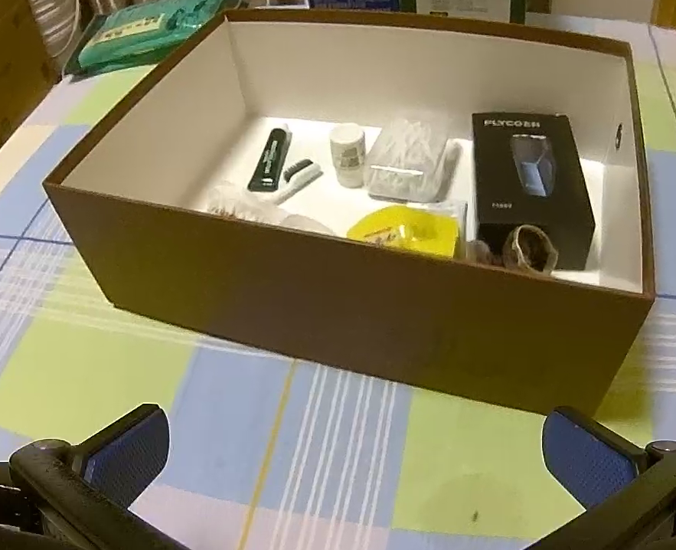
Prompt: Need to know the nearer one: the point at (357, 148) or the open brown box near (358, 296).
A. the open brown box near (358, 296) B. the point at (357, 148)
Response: A.

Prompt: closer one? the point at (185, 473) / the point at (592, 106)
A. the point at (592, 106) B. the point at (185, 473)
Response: B.

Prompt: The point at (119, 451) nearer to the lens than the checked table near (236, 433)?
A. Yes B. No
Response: A.

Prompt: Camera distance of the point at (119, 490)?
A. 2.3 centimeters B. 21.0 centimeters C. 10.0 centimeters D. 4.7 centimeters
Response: C.

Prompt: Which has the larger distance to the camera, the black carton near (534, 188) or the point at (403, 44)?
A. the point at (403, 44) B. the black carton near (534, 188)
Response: A.

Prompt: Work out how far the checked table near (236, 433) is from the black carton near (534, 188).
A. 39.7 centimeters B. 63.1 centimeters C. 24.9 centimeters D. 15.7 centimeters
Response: C.

